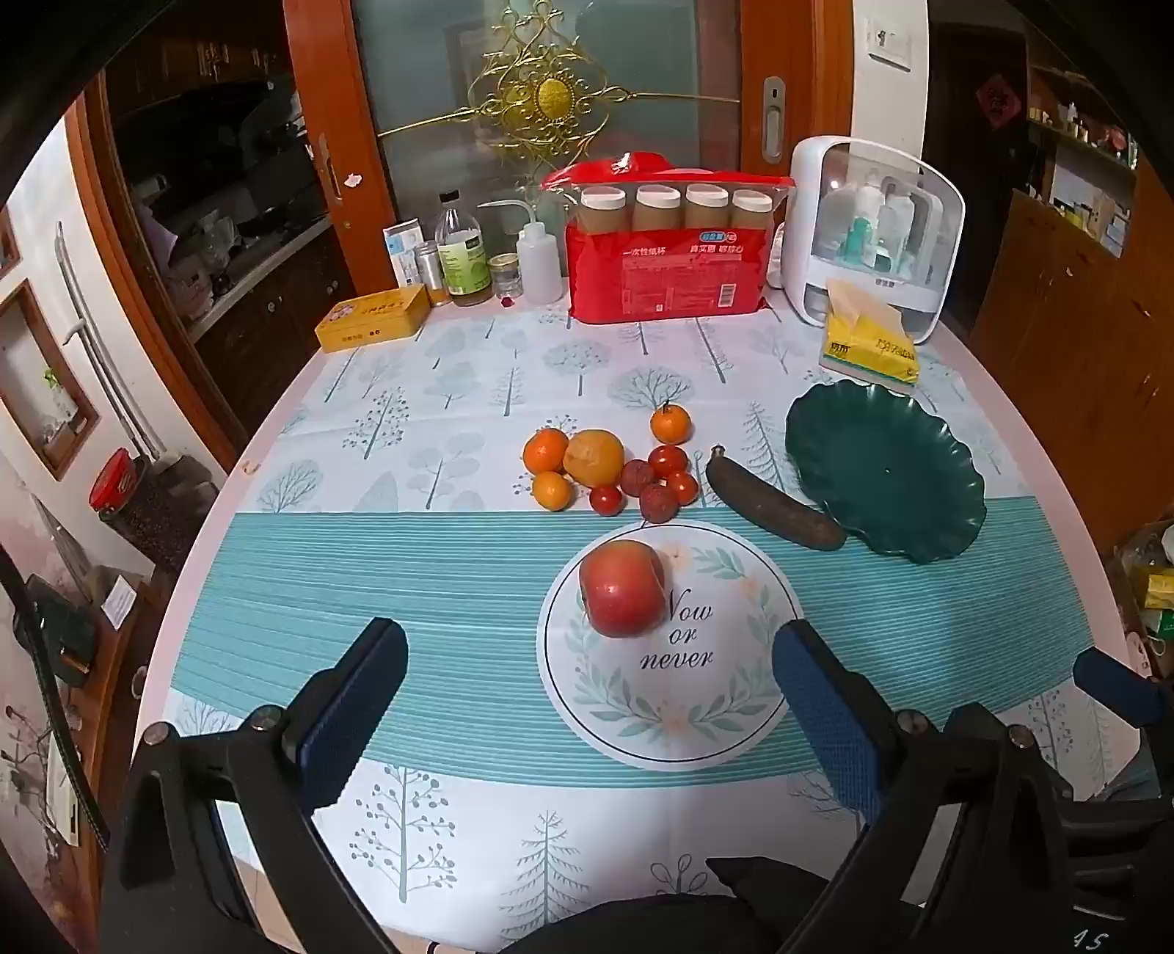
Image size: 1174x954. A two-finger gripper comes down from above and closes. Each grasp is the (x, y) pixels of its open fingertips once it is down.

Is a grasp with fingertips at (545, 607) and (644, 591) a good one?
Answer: No

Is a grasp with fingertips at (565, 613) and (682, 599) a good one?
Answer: Yes

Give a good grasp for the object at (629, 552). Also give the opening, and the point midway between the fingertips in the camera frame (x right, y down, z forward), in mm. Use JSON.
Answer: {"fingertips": [[566, 594], [677, 594]], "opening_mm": 77, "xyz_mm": [26, 67, 309]}

